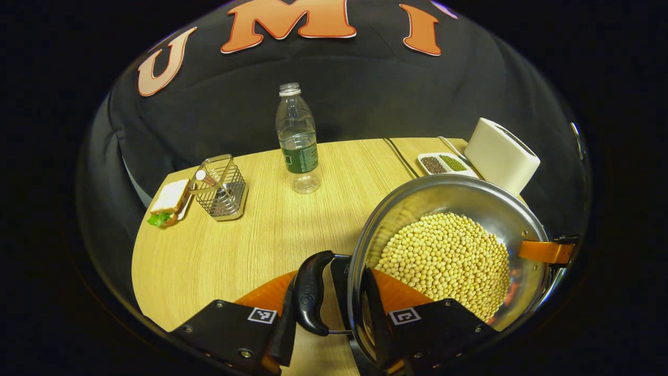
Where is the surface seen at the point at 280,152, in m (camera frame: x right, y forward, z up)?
(-0.150, 0.450, 0.113)

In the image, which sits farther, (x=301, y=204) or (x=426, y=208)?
(x=301, y=204)

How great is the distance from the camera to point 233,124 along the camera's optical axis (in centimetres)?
45.0

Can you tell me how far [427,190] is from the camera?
0.185m

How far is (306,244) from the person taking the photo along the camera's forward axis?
250 mm

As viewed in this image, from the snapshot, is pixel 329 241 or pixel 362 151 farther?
pixel 362 151

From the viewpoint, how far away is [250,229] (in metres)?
0.268

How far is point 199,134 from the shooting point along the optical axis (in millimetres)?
431

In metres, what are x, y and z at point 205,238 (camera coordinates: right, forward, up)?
(-0.243, 0.244, -0.107)

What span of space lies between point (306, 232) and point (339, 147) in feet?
0.930

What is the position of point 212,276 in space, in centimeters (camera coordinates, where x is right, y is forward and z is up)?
(-20.0, 19.2, -16.4)

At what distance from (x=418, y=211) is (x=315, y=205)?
17.8 cm

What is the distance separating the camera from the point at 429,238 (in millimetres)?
193

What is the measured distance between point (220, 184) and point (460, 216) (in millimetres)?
379

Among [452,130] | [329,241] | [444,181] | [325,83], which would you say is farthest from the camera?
[452,130]

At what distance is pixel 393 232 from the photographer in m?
0.200

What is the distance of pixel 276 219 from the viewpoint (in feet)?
0.937

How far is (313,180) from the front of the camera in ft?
1.042

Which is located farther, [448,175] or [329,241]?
[329,241]

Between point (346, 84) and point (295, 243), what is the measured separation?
1.656 ft

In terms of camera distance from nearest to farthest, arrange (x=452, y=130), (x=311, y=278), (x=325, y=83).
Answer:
(x=311, y=278)
(x=325, y=83)
(x=452, y=130)

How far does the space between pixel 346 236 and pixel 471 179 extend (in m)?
0.213
